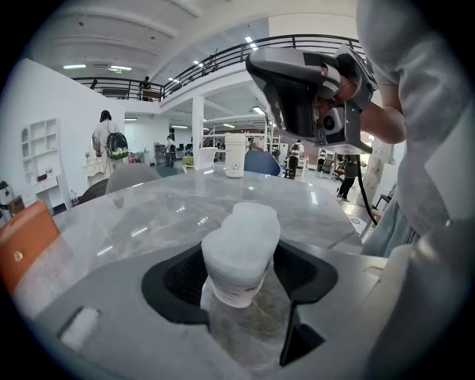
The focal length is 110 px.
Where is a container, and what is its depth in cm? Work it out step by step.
Position in the image: (234, 142)
Opposite edges: (225, 155), (244, 155)
Size in pixels = 244 - 225 = 19 px
Real size ~ 7.7 cm
Depth = focal length * real size / size in pixels = 110 * 7.7 / 19 = 44.6 cm
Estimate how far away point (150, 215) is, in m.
0.21
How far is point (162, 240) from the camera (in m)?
0.15
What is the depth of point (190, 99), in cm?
282.6
